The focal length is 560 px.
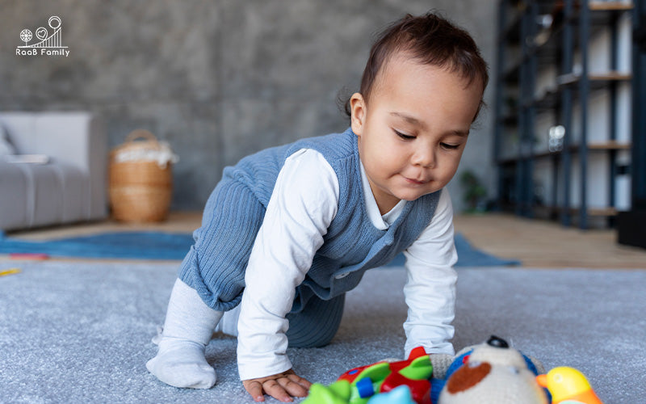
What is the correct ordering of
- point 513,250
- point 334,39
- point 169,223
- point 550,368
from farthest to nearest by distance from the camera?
point 334,39
point 169,223
point 513,250
point 550,368

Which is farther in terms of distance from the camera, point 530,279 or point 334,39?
point 334,39

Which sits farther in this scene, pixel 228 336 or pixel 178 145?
pixel 178 145

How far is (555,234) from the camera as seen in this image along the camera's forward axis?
2.70 m

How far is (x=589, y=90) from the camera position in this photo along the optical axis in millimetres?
3287

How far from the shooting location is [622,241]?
2.26m

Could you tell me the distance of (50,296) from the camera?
1195 millimetres

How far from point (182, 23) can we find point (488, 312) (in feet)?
13.6

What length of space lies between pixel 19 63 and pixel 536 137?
4.20m

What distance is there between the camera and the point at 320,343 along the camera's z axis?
88 centimetres

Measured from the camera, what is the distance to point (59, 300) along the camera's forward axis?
116 cm

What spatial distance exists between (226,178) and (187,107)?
3.97m

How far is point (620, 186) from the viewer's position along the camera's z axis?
3.08 metres

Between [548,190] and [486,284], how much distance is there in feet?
9.40

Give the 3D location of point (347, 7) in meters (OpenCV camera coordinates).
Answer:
(0.20, -1.61, 4.60)

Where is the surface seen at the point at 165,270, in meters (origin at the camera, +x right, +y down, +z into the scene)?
(-0.45, 0.20, 1.59)

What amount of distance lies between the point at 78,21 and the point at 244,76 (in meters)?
1.44

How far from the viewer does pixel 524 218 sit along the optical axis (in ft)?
12.9

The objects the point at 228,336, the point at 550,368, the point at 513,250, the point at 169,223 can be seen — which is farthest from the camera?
the point at 169,223

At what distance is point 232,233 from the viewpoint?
2.48ft

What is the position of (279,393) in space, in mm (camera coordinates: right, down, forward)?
(-50, 219, 639)

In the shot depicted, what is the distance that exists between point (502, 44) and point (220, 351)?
416cm

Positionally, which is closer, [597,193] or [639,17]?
[639,17]
